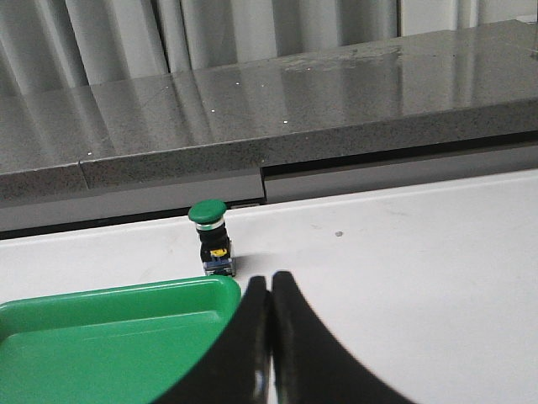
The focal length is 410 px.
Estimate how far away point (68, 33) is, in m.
1.088
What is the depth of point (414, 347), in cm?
32.4
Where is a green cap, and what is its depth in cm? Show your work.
Position in the image: (208, 210)
Edge pixels: (188, 211), (224, 211)
Apparent span = 224 - 188 = 36 px
Real span ≈ 3.6 cm
Distance = focal length * real span / apparent span = 410 * 3.6 / 36 = 41.0 cm
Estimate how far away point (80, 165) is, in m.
0.532
